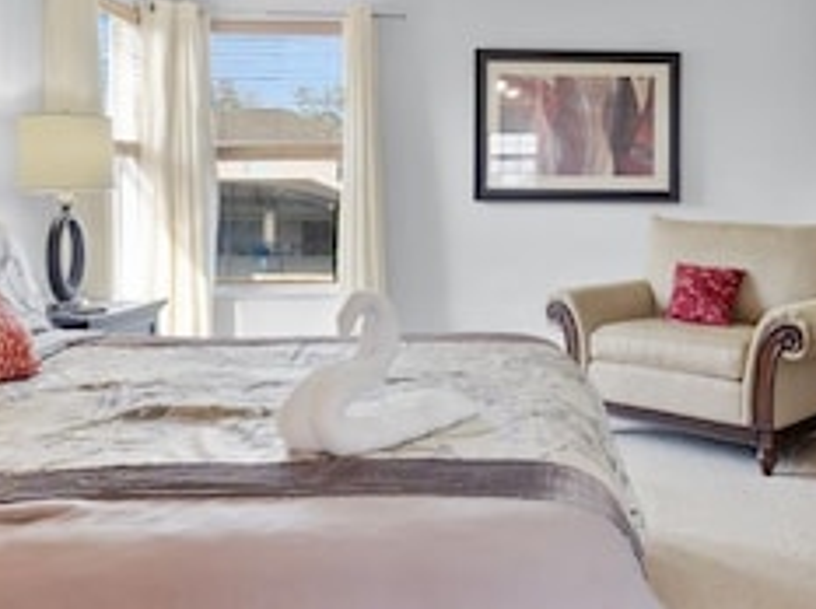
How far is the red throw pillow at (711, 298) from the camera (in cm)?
459.8
